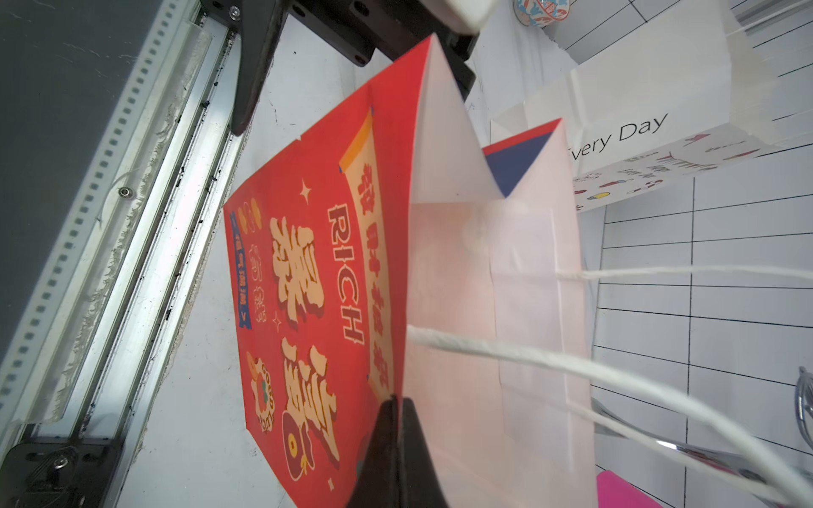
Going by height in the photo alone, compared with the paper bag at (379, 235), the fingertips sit lower.
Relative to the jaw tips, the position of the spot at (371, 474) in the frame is lower.
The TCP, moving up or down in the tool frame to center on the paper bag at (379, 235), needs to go 2.1 inches up.
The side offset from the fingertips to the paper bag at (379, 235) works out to 0.2 inches to the left.
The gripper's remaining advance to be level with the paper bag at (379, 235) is 0.7 inches.
